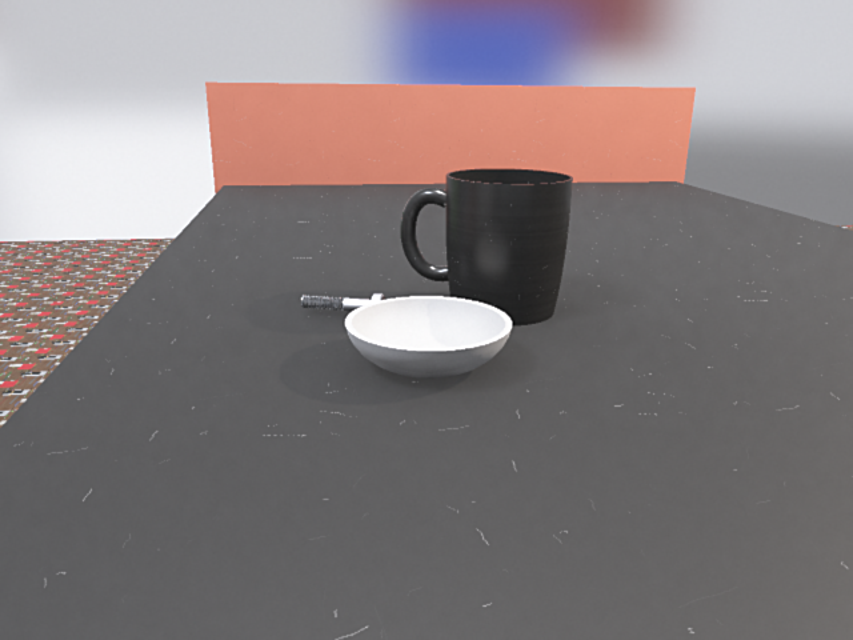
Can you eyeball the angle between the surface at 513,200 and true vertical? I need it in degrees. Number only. 0
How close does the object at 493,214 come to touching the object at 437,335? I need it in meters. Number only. 0.026
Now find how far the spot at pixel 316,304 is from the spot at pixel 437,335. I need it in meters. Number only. 0.086
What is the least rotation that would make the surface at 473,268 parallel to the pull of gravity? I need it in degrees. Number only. 4
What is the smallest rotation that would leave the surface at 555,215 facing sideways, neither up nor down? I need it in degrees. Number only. 1
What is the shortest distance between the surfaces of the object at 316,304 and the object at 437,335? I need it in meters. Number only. 0.030
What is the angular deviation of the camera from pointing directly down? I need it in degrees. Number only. 71
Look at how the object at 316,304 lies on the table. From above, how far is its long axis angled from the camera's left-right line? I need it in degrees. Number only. 11
